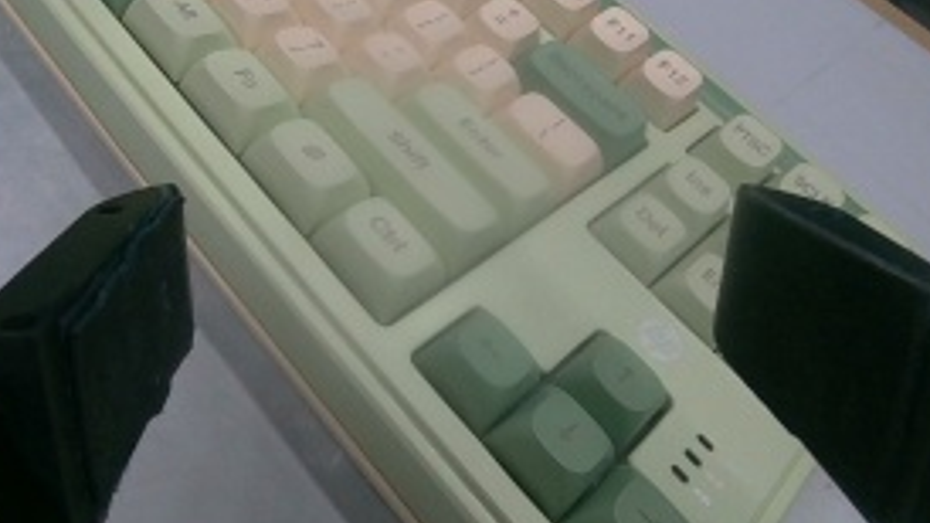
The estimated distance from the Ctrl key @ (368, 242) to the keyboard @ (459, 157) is thirty-five millimetres.
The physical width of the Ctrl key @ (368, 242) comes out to twenty-two millimetres.
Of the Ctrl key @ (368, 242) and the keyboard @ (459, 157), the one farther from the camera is the keyboard.
